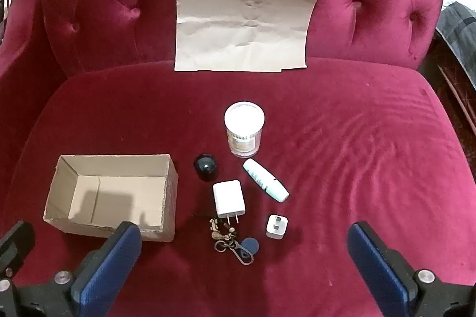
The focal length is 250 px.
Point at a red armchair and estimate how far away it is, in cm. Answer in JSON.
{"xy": [360, 139], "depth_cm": 45.4}
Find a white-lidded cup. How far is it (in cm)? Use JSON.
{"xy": [245, 117], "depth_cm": 38.0}
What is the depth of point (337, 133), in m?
0.459
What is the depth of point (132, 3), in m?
0.474
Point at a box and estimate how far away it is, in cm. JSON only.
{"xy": [95, 192], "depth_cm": 38.1}
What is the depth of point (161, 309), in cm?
29.7
